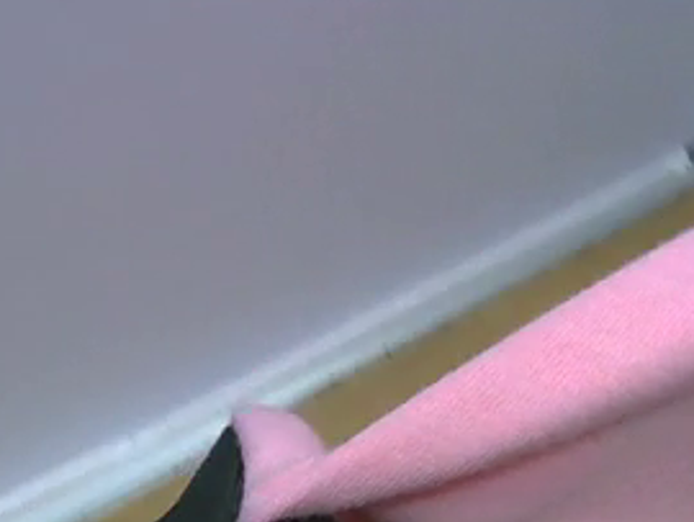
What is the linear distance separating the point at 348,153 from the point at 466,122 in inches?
3.85

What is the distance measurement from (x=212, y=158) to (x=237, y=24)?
79 millimetres

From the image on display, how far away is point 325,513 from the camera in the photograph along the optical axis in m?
0.115

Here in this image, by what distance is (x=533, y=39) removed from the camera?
66.2 centimetres

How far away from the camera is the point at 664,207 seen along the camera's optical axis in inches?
32.30

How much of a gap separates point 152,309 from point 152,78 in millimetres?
158

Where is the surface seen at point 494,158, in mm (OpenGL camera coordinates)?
(103, 71, -718)

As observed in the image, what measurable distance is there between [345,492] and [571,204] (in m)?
0.725

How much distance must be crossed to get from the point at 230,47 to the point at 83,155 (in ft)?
0.302

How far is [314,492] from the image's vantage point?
114 mm

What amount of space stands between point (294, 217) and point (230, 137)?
0.288 ft

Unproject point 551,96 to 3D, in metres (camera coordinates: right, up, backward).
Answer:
(0.141, 0.113, -0.712)

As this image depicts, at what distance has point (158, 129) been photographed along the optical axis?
1.704 ft

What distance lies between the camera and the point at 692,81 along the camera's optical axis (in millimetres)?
815

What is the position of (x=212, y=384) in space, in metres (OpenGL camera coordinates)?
(-0.092, -0.084, -0.676)

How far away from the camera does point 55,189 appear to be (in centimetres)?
50.3

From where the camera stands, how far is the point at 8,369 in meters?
0.558

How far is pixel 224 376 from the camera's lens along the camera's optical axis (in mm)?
678
